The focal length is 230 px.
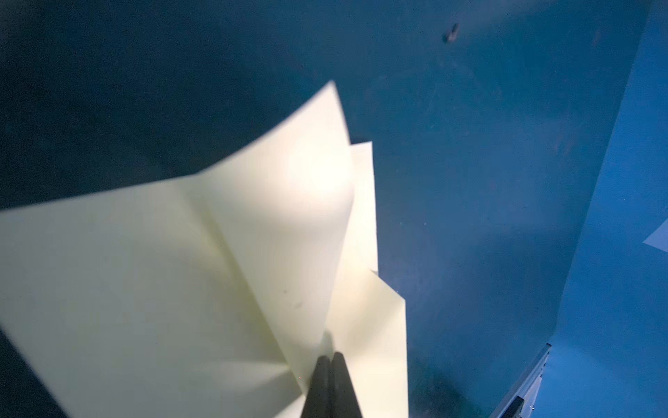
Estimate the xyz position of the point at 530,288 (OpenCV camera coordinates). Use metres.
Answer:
(0.213, 0.069, 0.248)

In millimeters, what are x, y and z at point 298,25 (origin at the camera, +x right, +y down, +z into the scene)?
(-9, -52, 67)

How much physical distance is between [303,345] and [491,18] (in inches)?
6.58

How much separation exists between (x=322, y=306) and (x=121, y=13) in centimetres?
9.3

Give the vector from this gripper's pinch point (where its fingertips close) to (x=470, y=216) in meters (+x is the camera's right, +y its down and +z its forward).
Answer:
(0.087, -0.052, 0.049)

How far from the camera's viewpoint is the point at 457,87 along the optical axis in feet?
0.365

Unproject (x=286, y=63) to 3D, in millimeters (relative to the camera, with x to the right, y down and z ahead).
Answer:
(-13, -42, 68)

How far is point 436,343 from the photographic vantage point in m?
0.154

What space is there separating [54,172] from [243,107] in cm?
4.2

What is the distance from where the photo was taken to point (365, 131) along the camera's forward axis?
0.086 m

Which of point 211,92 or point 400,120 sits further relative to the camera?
point 400,120

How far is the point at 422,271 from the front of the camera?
126 millimetres

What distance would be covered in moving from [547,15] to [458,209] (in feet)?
0.425

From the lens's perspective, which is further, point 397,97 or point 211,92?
point 397,97

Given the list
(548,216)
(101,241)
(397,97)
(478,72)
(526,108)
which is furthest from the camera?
(548,216)

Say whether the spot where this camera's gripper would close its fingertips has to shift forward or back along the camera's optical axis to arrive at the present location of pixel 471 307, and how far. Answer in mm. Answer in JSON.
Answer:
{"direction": "forward", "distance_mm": 79}

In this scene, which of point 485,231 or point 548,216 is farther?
point 548,216

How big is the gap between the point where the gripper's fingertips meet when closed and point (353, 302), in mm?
21

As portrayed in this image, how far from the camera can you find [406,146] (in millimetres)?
100

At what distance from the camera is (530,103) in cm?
15.6

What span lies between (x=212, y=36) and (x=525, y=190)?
0.220 meters

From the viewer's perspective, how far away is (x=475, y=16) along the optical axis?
10.8cm

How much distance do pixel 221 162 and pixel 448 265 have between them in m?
0.134

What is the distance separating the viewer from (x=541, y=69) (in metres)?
0.155

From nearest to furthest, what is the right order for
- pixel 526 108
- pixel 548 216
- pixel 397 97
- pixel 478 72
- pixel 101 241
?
pixel 101 241, pixel 397 97, pixel 478 72, pixel 526 108, pixel 548 216

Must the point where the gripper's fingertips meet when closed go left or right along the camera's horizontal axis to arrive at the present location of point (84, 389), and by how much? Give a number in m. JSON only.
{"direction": "left", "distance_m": 0.063}

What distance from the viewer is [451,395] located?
0.625 ft
